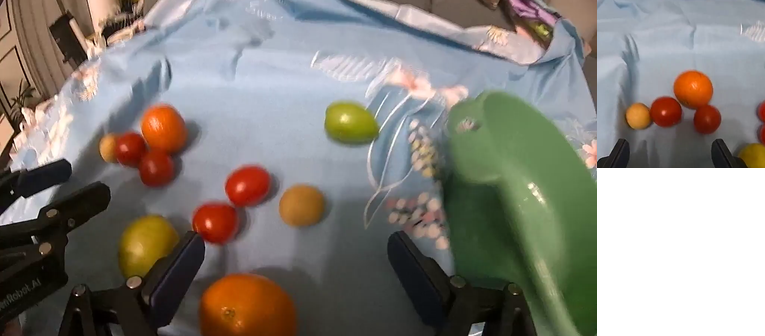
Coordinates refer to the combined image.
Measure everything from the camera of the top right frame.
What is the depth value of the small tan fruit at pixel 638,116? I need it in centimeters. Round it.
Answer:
15 centimeters.
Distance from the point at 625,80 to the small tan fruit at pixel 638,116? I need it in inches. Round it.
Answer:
2 inches.
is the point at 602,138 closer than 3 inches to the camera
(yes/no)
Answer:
No.
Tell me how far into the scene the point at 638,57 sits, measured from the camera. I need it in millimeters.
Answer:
249 millimeters.
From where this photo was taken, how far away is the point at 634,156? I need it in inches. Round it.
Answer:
6 inches.
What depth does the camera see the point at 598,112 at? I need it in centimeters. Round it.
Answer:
17 centimeters.
